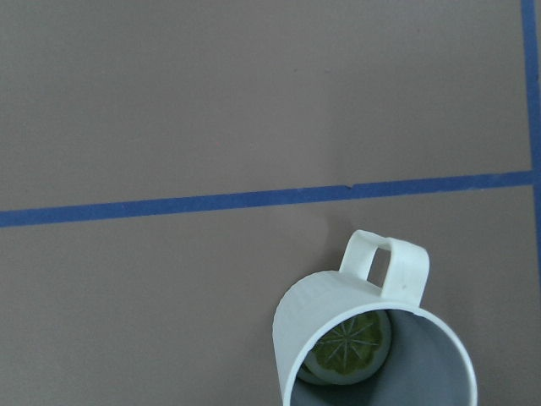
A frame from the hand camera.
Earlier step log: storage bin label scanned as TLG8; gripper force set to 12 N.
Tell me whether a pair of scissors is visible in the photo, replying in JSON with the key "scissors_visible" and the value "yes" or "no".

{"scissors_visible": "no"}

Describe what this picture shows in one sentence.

A white mug with a round, greenish object or pattern visible inside it sits on a grey surface marked with blue lines.

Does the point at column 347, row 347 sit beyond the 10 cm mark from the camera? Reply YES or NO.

YES

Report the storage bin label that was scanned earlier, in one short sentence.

The scanned storage bin label was TLG8.

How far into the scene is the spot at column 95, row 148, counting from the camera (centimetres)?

23.7

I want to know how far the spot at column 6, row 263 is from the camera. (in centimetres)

23.6

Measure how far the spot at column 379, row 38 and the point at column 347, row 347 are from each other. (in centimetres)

18.9

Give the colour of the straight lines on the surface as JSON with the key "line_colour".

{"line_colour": "blue"}

